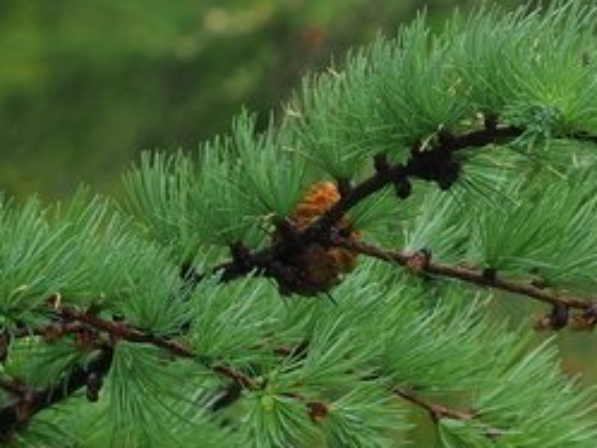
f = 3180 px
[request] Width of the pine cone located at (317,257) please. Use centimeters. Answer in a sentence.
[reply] The physical width of the pine cone located at (317,257) comes out to 1.9 centimeters.
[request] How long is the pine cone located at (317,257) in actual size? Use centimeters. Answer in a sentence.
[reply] Measured along its longest side, the pine cone located at (317,257) is about 2.8 centimeters.
